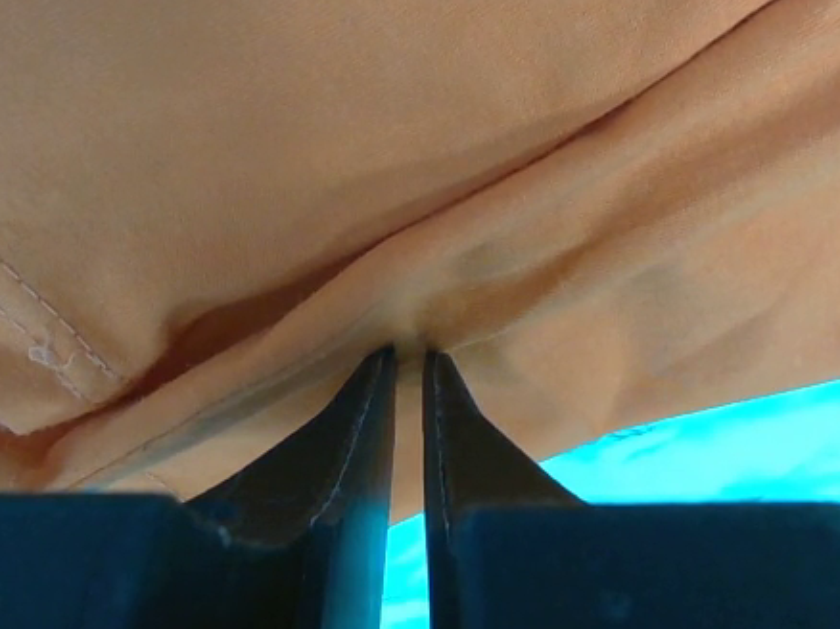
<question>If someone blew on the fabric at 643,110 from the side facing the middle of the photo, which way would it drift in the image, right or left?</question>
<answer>Right.</answer>
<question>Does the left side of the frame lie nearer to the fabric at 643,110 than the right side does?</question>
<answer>No.</answer>
